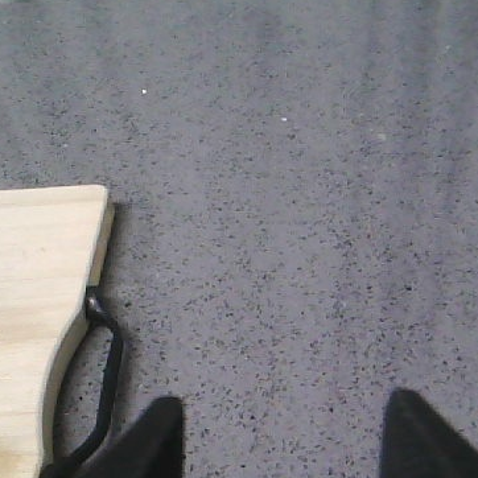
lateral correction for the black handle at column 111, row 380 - 78 mm to the left
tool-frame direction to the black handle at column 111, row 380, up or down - down
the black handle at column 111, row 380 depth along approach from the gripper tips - 155 mm
